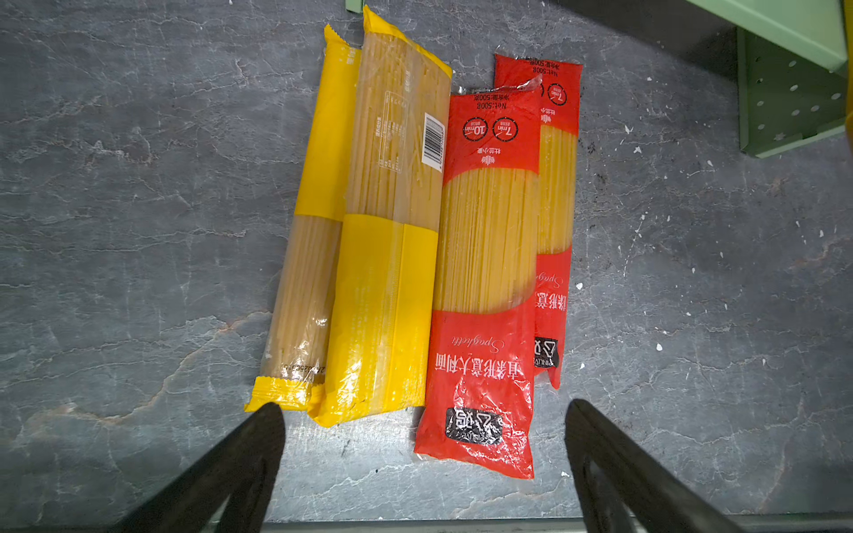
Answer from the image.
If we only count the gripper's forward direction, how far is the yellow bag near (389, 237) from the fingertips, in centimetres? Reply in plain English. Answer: Along the tool axis, the yellow bag near (389, 237) sits beyond the tool tip by 12.8 centimetres.
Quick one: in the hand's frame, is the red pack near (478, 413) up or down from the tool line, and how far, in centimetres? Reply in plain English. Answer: In the gripper's own frame, the vertical correction needed to align with the red pack near (478, 413) is 10.3 centimetres down.
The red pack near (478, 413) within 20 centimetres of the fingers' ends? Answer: yes
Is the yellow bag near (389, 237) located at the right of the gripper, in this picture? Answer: no
